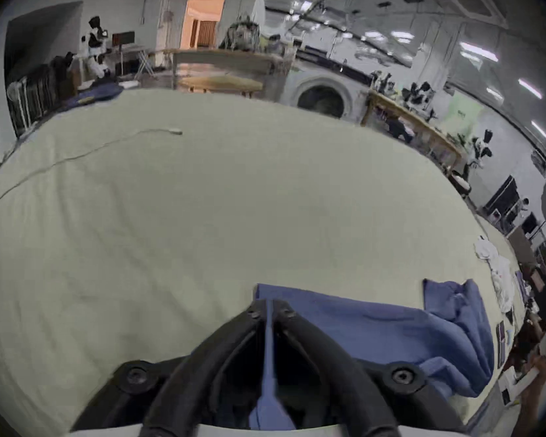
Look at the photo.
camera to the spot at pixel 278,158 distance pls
About 37.6 cm
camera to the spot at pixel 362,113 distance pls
About 122.2 cm
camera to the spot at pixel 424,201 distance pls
About 46.5 cm
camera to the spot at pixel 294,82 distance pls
About 101.6 cm
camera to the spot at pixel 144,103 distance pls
About 44.1 cm
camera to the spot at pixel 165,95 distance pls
About 51.9 cm
